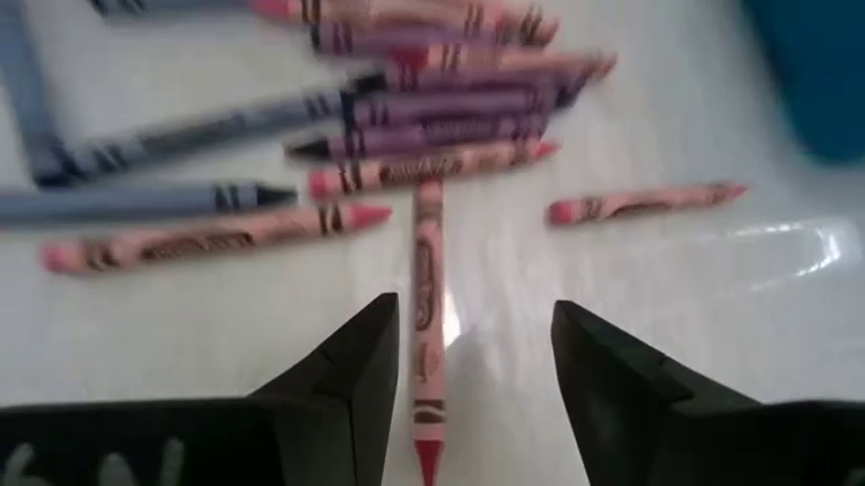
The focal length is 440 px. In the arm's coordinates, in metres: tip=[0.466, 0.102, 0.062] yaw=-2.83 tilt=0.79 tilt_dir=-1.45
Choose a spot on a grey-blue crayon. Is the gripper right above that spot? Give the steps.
Grey-blue crayon: at (166, 201)
Where the gripper would land: (456, 338)
Error right in the picture ≈ -0.083 m
Error up in the picture ≈ 0.030 m
Picture right, in the arm's axes = (cos(yaw), sin(yaw)) = (cos(-2.83), sin(-2.83)) = (-0.952, -0.307)
Picture up, in the arm's axes = (-sin(yaw), cos(yaw)) = (0.307, -0.952)
Move = error right × picture right + error up × picture up = -0.083 × (-0.952, -0.307) + 0.030 × (0.307, -0.952) = (0.088, -0.003) m
New position = tip + move = (0.466, 0.102) + (0.088, -0.003) = (0.554, 0.099) m
Distance to move = √(0.088² + (-0.003)²) = 0.088 m
Lined up (within 0.02 m)? 0.088 ≥ 0.02, so no
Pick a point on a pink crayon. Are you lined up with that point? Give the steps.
Pink crayon: at (592, 208)
Where the gripper would land: (456, 338)
Error right in the picture ≈ 0.051 m
Error up in the picture ≈ 0.048 m
Picture right, in the arm's axes = (cos(yaw), sin(yaw)) = (cos(-2.83), sin(-2.83)) = (-0.952, -0.307)
Picture up, in the arm's axes = (-sin(yaw), cos(yaw)) = (0.307, -0.952)
Move = error right × picture right + error up × picture up = 0.051 × (-0.952, -0.307) + 0.048 × (0.307, -0.952) = (-0.034, -0.061) m
New position = tip + move = (0.466, 0.102) + (-0.034, -0.061) = (0.432, 0.041) m
Distance to move = √((-0.034)² + (-0.061)²) = 0.070 m
Lined up (within 0.02 m)? 0.070 ≥ 0.02, so no
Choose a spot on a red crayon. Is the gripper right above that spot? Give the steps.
Red crayon: at (427, 411)
Where the gripper would land: (456, 338)
Error right in the picture ≈ -0.009 m
Error up in the picture ≈ -0.021 m
Picture right, in the arm's axes = (cos(yaw), sin(yaw)) = (cos(-2.83), sin(-2.83)) = (-0.952, -0.307)
Picture up, in the arm's axes = (-sin(yaw), cos(yaw)) = (0.307, -0.952)
Move = error right × picture right + error up × picture up = -0.009 × (-0.952, -0.307) + (-0.021) × (0.307, -0.952) = (0.002, 0.023) m
New position = tip + move = (0.466, 0.102) + (0.002, 0.023) = (0.468, 0.125) m
Distance to move = √(0.002² + 0.023²) = 0.023 m
Lined up (within 0.02 m)? 0.023 ≥ 0.02, so no
